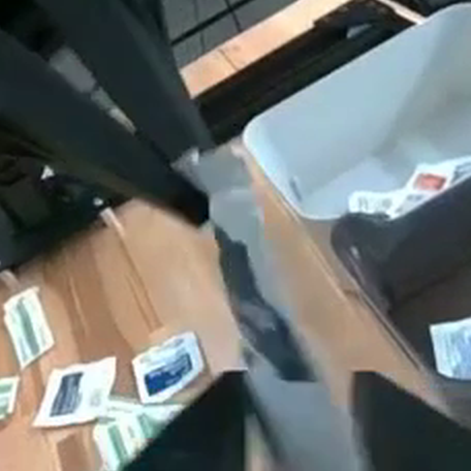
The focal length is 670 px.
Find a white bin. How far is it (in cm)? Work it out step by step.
Location: (434, 98)
Edge pixels: (384, 45), (447, 158)
Apparent size = sqrt((447 - 384)^2 + (158 - 45)^2) = 129 px
True size: about 9.6 cm
Depth = focal length * true size / apparent size = 670 * 9.6 / 129 = 49.9 cm
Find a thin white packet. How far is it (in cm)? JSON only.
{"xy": [77, 393], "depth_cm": 47.7}
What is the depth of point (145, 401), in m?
0.448
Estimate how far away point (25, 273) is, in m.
0.604
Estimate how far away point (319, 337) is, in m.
0.433
